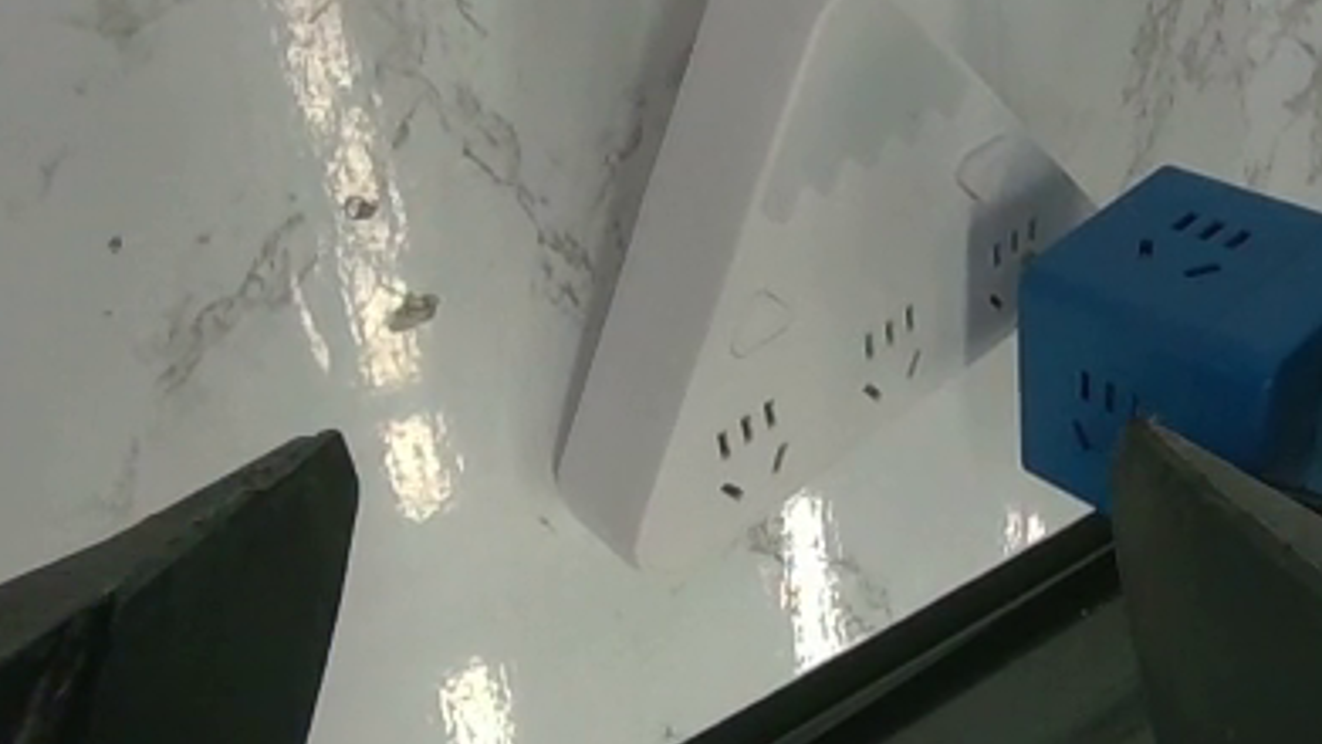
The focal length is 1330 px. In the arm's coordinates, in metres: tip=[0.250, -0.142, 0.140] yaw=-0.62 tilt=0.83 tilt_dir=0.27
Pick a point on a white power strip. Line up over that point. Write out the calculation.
White power strip: at (843, 214)
Spot straight below the gripper: (343, 237)
Offset right in the image ≈ 0.092 m
Offset up in the image ≈ -0.001 m
Image right, in the arm's axes = (cos(yaw), sin(yaw)) = (cos(-0.62), sin(-0.62)) = (0.814, -0.581)
Image up, in the arm's axes = (-sin(yaw), cos(yaw)) = (0.581, 0.814)
Move = offset right × image right + offset up × image up = 0.092 × (0.814, -0.581) + (-0.001) × (0.581, 0.814) = (0.074, -0.054) m
Goal = tip + move = (0.250, -0.142) + (0.074, -0.054) = (0.324, -0.196) m
Length of the move = √(0.074² + (-0.054)²) = 0.092 m
Lined up to begin with (within 0.02 m)? 0.092 ≥ 0.02, so no
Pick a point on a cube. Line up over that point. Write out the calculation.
Cube: at (1212, 309)
Spot straight below the gripper: (343, 237)
Offset right in the image ≈ 0.141 m
Offset up in the image ≈ -0.016 m
Image right, in the arm's axes = (cos(yaw), sin(yaw)) = (cos(-0.62), sin(-0.62)) = (0.814, -0.581)
Image up, in the arm's axes = (-sin(yaw), cos(yaw)) = (0.581, 0.814)
Move = offset right × image right + offset up × image up = 0.141 × (0.814, -0.581) + (-0.016) × (0.581, 0.814) = (0.105, -0.095) m
Goal = tip + move = (0.250, -0.142) + (0.105, -0.095) = (0.355, -0.237) m
Length of the move = √(0.105² + (-0.095)²) = 0.142 m
Lined up to begin with (within 0.02 m)? 0.142 ≥ 0.02, so no
